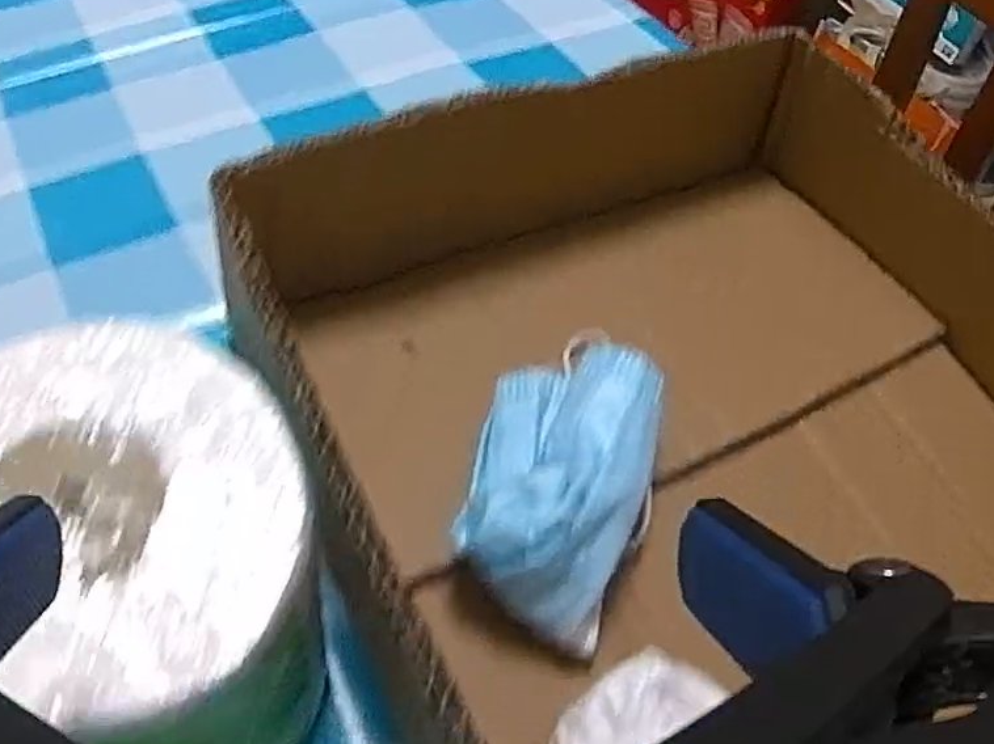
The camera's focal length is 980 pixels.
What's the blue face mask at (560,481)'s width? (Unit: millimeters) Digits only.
51
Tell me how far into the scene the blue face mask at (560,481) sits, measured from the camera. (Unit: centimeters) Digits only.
25.6
